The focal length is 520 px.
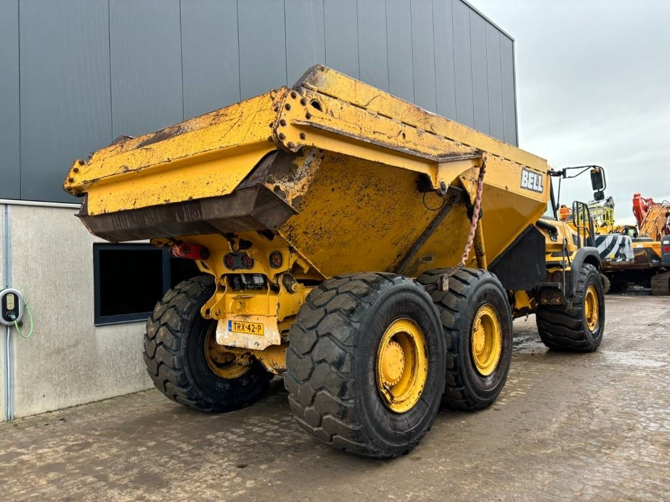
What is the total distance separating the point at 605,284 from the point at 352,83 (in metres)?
15.5

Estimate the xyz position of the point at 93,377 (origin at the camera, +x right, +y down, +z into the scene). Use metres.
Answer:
(-2.48, 1.30, 5.32)

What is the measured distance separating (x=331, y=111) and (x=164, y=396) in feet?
12.5

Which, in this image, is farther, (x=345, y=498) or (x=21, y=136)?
(x=21, y=136)

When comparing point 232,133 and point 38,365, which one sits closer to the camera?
point 232,133

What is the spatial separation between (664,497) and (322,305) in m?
2.18

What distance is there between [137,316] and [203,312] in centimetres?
182

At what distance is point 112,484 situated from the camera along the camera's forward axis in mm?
3258

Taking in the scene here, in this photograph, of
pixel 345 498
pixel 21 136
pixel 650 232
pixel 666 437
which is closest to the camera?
pixel 345 498

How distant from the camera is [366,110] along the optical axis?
3412mm

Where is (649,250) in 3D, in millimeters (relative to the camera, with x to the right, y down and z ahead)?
(9371, -10, 15414)

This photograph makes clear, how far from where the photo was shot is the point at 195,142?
128 inches

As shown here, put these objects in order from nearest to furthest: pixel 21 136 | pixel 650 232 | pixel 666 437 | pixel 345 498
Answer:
pixel 345 498, pixel 666 437, pixel 21 136, pixel 650 232

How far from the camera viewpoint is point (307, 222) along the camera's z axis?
11.3 ft

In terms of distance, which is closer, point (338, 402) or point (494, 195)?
point (338, 402)

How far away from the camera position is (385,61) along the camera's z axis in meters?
8.80

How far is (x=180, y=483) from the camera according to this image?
322cm

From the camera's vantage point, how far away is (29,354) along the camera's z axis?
4.86m

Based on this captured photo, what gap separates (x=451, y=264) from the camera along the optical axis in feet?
16.9

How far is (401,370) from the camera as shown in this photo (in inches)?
143

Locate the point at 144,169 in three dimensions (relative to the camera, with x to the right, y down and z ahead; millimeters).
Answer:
(-1300, -555, 3523)

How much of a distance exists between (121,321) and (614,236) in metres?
13.7

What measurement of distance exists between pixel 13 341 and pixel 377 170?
12.3 feet
